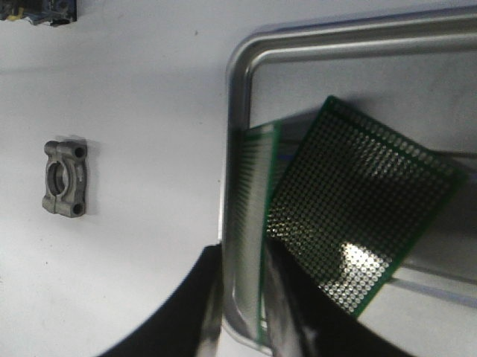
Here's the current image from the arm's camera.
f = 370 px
Prompt: find the forward offset of the silver tray at (406, 70) from the fingertips along the tool axis
(Unit: mm) Roughly is fine. Format: JSON
Response: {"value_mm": 43}

Prompt: In the tool frame, what's the up-or-down component of the offset to the silver tray at (406, 70) from the tool axis (mm)? Roughly is fine. Format: JSON Positive means up.
Response: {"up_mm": 57}

Prompt: Which side would I find the silver tray at (406, 70) on relative to my fingers, left or right? Format: JSON
Response: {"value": "right"}

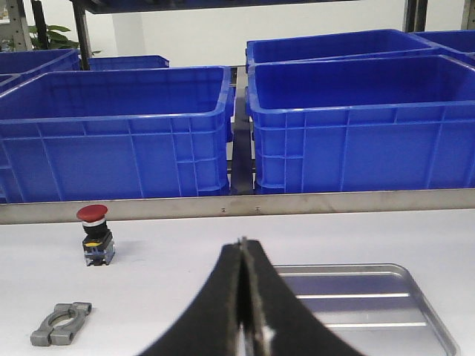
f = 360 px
Prompt: find the forward offset of the silver tray at (372, 304) from the fingertips along the tool axis
(Unit: mm) Roughly is fine. Format: JSON
Response: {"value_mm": 220}

Prompt: In the tool frame, what's the up-or-down component of the offset to the silver tray at (372, 304) from the tool axis (mm)? Roughly is fine. Format: JSON Use signs: + is up.
Response: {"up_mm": -201}

Prompt: Which side would I find the silver tray at (372, 304) on relative to my fingers, left or right? Format: JSON
Response: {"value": "right"}

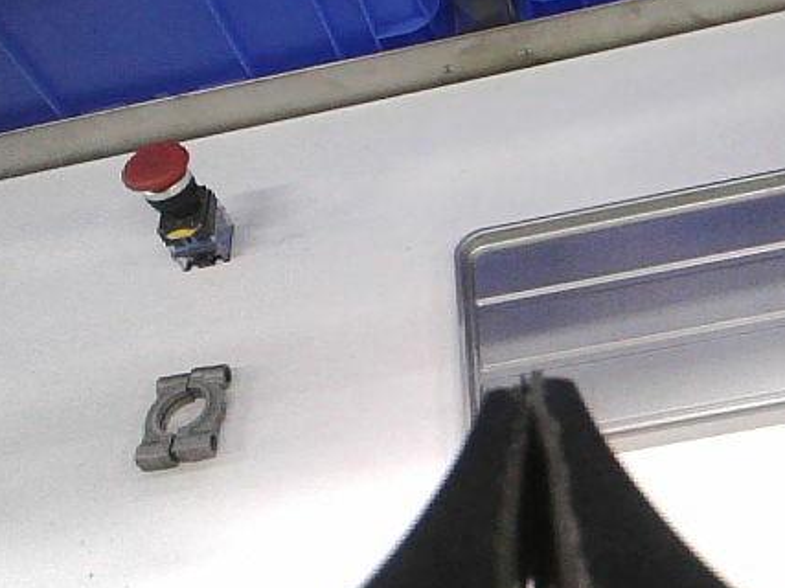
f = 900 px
Prompt: find the forward offset of the silver tray at (754, 300) from the fingertips along the tool axis
(Unit: mm) Roughly is fine. Format: JSON
Response: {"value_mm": 317}

Prompt: Which side would I find the silver tray at (754, 300) on relative to my fingers, left or right? Format: JSON
Response: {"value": "right"}

